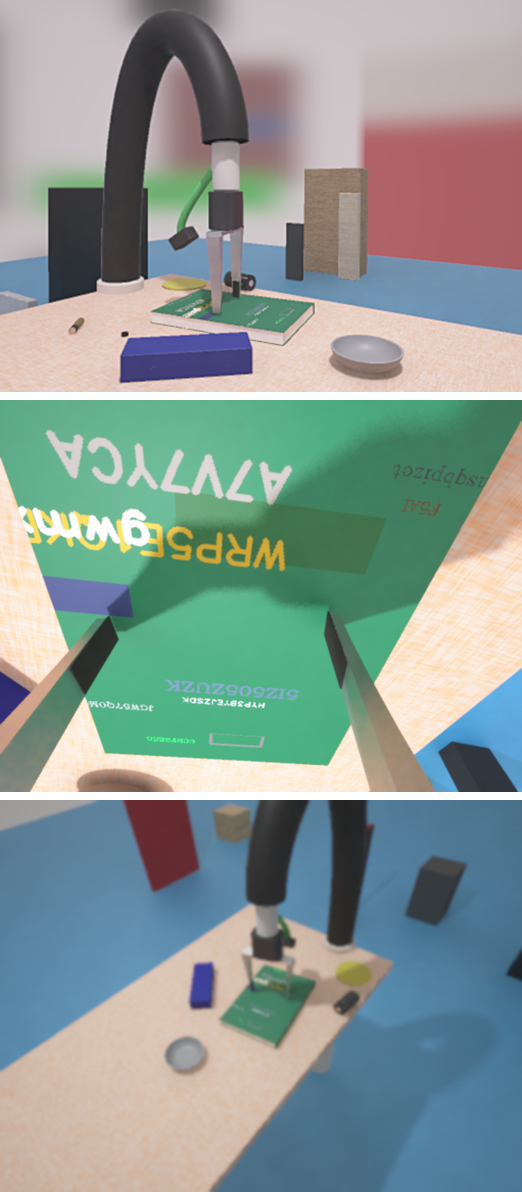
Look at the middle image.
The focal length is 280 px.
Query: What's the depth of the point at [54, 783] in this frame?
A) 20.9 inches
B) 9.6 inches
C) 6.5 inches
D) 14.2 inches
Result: B)
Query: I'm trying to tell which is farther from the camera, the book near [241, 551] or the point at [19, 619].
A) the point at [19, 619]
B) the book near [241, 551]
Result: A)
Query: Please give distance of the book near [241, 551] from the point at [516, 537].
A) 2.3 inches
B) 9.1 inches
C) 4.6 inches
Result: C)
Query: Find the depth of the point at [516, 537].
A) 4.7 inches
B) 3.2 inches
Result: A)
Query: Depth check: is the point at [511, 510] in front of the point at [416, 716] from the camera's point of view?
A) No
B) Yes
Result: B)
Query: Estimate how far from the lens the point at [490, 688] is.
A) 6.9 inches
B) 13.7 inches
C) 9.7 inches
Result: A)
